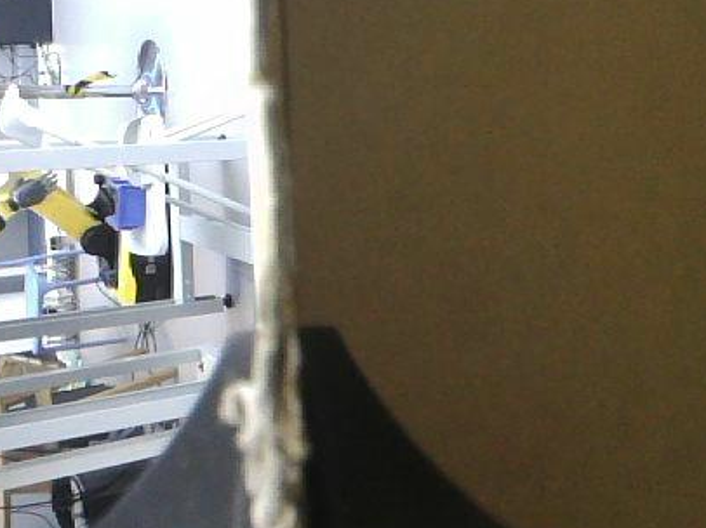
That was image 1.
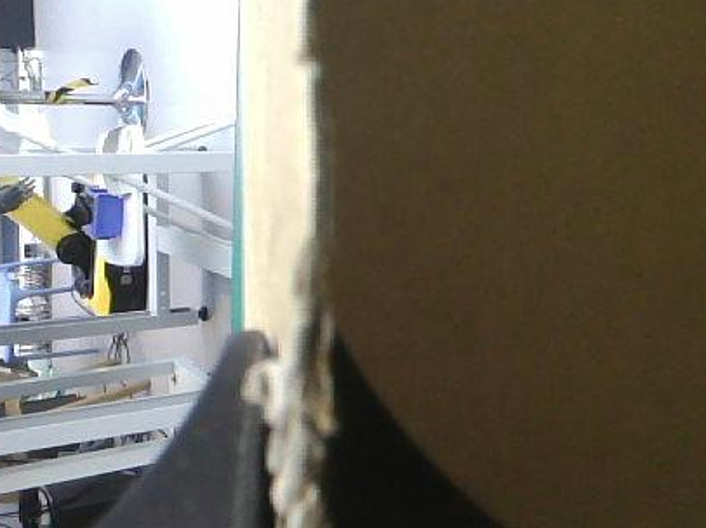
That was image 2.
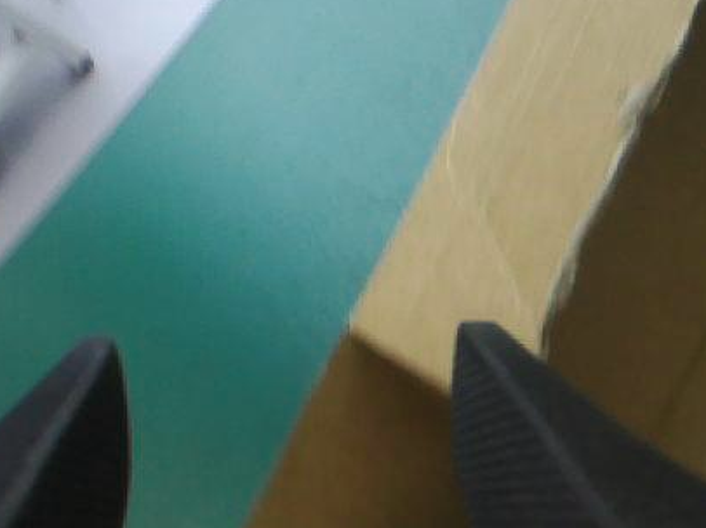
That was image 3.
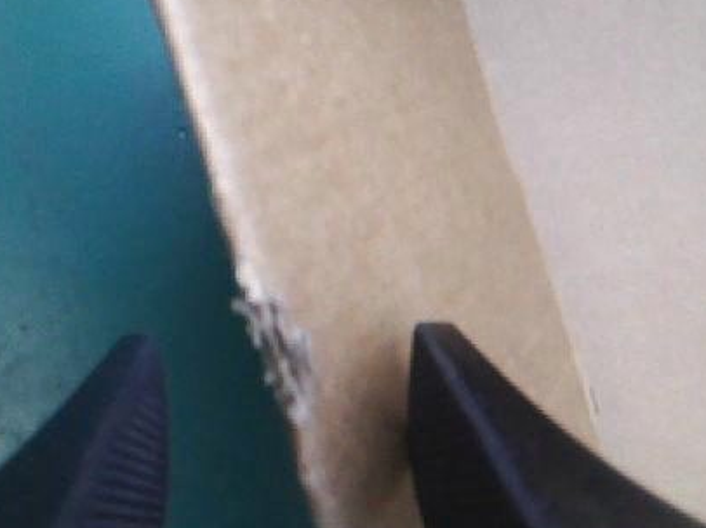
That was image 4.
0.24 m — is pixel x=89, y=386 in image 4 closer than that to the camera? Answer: Yes
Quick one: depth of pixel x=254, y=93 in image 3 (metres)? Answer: 0.59 m, roughly.
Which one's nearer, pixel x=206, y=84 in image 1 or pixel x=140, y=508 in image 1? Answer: Pixel x=140, y=508 in image 1 is closer.
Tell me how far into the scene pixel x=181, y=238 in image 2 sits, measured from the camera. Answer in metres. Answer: It's roughly 2.94 m from the lens.
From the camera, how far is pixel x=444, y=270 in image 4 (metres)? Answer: Maybe 0.16 m.
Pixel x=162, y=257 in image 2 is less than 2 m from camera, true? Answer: No
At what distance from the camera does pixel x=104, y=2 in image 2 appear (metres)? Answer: It's about 3.64 m away.
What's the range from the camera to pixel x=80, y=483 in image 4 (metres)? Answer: Estimated at 0.08 m.
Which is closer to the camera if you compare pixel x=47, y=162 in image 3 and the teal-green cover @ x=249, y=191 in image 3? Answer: Closer: the teal-green cover @ x=249, y=191 in image 3
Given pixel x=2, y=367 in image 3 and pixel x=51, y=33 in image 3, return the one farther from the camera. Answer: Pixel x=51, y=33 in image 3 sits farther back.
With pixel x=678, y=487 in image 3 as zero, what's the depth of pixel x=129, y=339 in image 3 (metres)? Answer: Pixel x=129, y=339 in image 3 is 0.49 m farther back.
